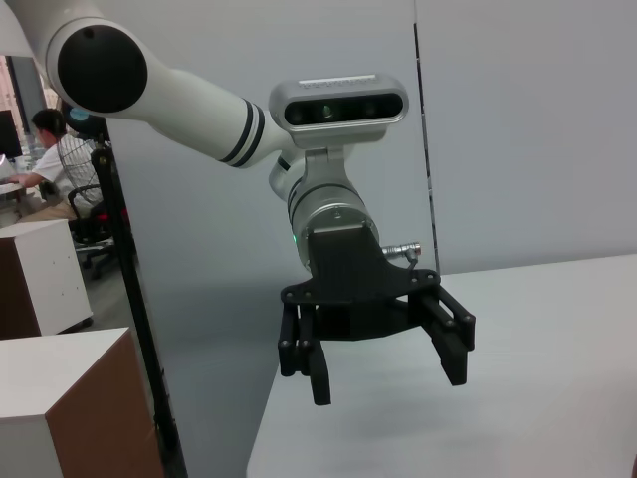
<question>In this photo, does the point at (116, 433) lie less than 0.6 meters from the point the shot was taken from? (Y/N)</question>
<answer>N</answer>
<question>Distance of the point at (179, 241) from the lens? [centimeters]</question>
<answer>Close to 89.6 centimeters.</answer>
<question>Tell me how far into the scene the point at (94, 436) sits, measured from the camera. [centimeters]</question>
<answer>124.0 centimeters.</answer>
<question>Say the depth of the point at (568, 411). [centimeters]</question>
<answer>Approximately 53.0 centimeters.</answer>
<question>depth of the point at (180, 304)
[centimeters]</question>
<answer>Around 92.5 centimeters.</answer>
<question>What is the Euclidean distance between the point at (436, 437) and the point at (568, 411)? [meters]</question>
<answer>roughly 0.119 meters</answer>
